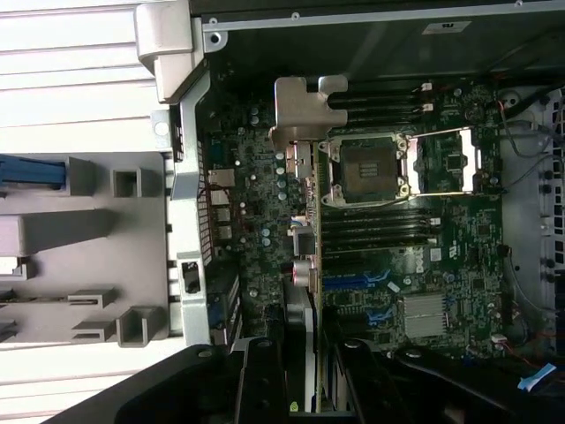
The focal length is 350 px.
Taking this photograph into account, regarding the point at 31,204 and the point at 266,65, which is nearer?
the point at 266,65

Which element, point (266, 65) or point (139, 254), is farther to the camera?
point (139, 254)

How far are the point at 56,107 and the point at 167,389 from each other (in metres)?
0.395

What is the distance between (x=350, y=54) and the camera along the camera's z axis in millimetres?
280

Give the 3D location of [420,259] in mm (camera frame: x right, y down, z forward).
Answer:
(149, 46, 370)

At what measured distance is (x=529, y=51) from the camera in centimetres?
29.7

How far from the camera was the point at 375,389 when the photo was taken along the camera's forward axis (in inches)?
3.25

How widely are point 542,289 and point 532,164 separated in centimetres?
14.1

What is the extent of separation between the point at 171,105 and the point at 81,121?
210 millimetres

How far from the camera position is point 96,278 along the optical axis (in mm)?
378

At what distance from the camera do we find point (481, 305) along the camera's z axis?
37.4 cm

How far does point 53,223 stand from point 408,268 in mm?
334

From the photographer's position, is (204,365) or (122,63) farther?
(122,63)

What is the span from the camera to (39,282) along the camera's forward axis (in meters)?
0.376

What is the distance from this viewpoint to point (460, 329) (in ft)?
1.231

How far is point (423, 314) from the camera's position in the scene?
0.368 metres

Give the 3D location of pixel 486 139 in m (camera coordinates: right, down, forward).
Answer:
(0.217, -0.082, 0.364)

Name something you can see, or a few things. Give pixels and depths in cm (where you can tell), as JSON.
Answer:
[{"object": "socket", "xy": [365, 168], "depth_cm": 36.0}, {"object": "gpu", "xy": [305, 230]}]
